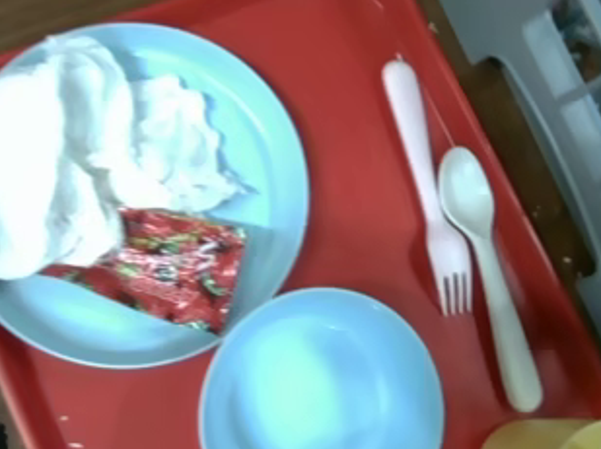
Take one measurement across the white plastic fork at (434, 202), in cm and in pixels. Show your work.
Real span: about 15.5 cm
Edge pixels: (399, 61), (462, 311)
Apparent span = sqrt((462 - 399)^2 + (311 - 61)^2) = 258 px
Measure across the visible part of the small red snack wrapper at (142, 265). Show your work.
Real span: about 5.0 cm
Edge pixels: (132, 305), (157, 211)
Apparent span = sqrt((157 - 132)^2 + (305 - 211)^2) = 97 px
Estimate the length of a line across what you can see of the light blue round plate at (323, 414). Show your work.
Real span: about 11.9 cm
Edge pixels: (199, 417), (442, 417)
Apparent span = 442 - 199 = 243 px
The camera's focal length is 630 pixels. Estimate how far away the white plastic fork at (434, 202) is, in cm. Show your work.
Distance from the camera = focal length * real span / apparent span = 630 * 15.5 / 258 = 37.8 cm
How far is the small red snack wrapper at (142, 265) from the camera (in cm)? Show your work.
Distance from the camera = focal length * real span / apparent span = 630 * 5.0 / 97 = 32.5 cm
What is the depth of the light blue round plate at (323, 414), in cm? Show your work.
Distance from the camera = focal length * real span / apparent span = 630 * 11.9 / 243 = 30.9 cm
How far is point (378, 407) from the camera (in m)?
0.35
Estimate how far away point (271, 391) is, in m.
0.34
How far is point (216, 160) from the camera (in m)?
0.36
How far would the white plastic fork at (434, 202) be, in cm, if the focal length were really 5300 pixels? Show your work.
Distance from the camera = focal length * real span / apparent span = 5300 * 15.5 / 258 = 318.4 cm
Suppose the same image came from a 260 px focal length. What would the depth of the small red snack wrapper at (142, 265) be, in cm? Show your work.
Distance from the camera = focal length * real span / apparent span = 260 * 5.0 / 97 = 13.4 cm
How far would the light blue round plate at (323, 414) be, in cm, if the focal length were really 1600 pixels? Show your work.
Distance from the camera = focal length * real span / apparent span = 1600 * 11.9 / 243 = 78.4 cm
